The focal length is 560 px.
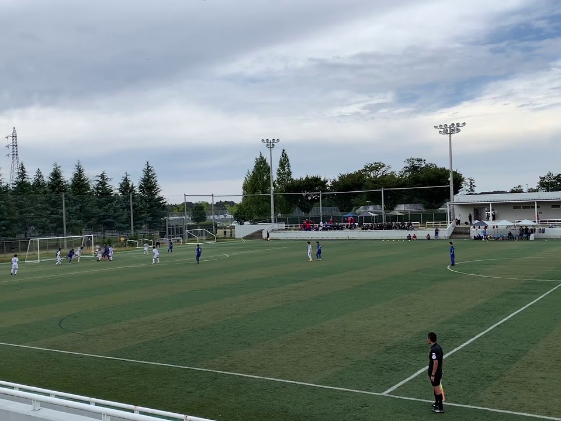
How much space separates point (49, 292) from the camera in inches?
1109

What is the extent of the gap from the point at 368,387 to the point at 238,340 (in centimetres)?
537

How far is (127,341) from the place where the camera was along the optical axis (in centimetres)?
1654

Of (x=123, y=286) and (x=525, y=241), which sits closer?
(x=123, y=286)

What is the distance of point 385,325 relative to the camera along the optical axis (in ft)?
58.0

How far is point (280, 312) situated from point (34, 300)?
41.0 feet

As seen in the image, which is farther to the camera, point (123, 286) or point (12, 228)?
point (12, 228)

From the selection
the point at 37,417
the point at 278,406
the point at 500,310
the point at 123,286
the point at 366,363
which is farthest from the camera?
the point at 123,286

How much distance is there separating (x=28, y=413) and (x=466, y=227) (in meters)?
68.2

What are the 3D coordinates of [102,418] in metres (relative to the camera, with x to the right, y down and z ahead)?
(-2.23, 2.61, 6.89)

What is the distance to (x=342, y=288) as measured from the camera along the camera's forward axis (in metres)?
26.0

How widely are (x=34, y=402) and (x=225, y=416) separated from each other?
3.93m

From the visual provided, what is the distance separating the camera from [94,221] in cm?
7234

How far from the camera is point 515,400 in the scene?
426 inches

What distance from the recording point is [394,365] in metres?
13.4

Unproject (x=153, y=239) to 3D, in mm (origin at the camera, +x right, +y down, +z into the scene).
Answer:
(-16568, 3794, 72374)

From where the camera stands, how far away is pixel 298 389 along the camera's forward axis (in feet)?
38.7

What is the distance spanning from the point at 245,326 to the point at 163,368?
4.80m

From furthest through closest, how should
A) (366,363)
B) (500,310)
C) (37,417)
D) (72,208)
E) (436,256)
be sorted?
1. (72,208)
2. (436,256)
3. (500,310)
4. (366,363)
5. (37,417)

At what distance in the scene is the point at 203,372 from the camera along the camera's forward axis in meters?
13.2

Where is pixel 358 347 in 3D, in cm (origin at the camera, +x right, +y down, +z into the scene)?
(209, 369, 1507)

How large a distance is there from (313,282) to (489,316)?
36.1 feet

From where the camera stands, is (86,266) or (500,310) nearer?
(500,310)
